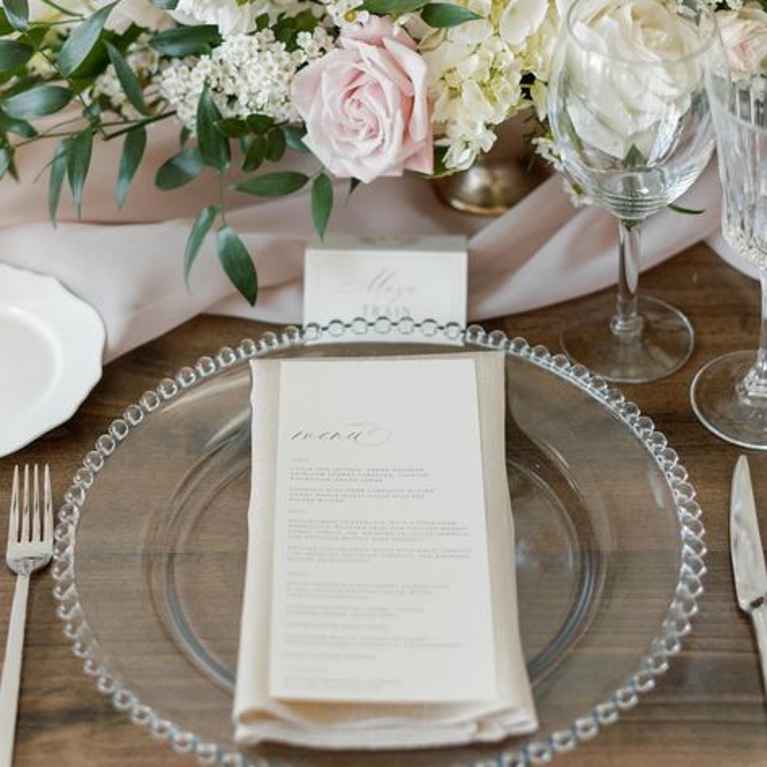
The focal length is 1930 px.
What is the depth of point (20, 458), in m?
1.104
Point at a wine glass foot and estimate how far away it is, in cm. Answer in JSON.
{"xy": [623, 349], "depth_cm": 116.1}
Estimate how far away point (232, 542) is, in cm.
102.7
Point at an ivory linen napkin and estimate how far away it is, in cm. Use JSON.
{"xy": [380, 715], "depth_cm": 91.1}
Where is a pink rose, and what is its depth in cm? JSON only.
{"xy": [367, 104], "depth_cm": 105.1}
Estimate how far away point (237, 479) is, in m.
1.060
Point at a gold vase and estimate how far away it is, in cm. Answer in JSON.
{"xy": [497, 174], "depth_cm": 123.9}
